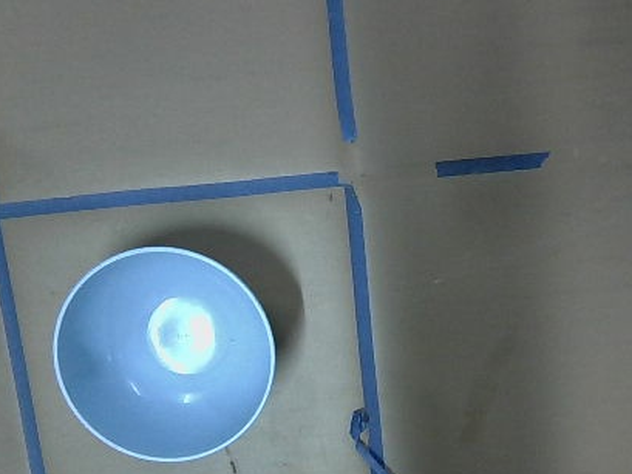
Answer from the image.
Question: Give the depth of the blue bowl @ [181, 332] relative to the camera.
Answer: 0.495 m

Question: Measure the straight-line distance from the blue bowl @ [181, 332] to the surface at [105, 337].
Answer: 0.049 m

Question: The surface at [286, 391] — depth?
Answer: 0.500 m

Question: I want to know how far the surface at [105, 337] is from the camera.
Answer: 0.483 m

